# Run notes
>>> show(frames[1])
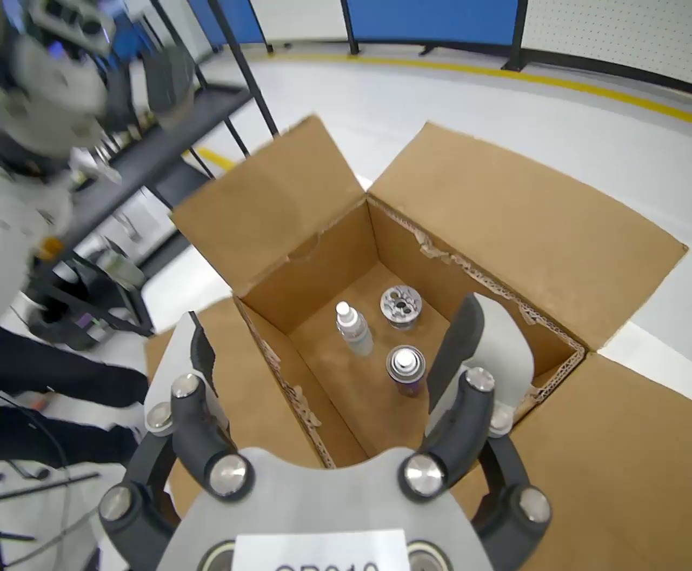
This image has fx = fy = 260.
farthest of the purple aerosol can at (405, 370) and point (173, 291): point (173, 291)
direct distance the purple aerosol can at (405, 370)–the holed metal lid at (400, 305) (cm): 11.8
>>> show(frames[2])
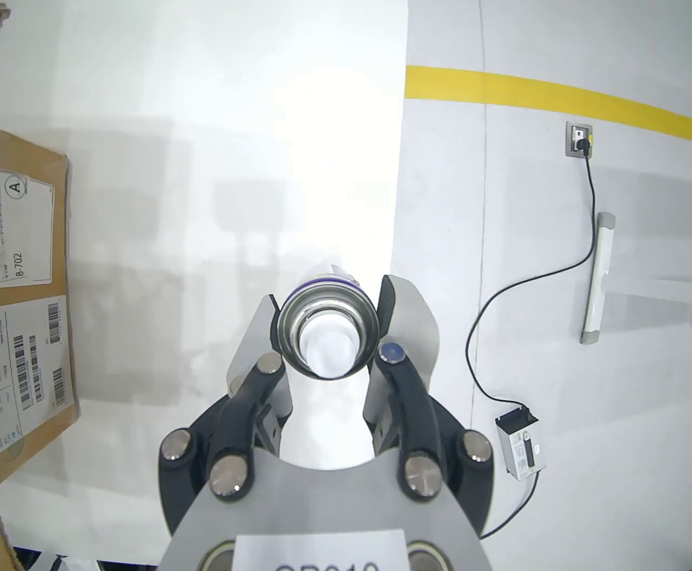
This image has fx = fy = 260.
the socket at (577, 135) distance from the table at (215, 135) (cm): 119.2
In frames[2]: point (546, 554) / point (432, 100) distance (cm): 192.2
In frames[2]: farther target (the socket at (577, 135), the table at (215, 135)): socket
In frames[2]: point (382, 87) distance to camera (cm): 20.8
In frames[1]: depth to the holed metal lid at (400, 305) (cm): 38.5
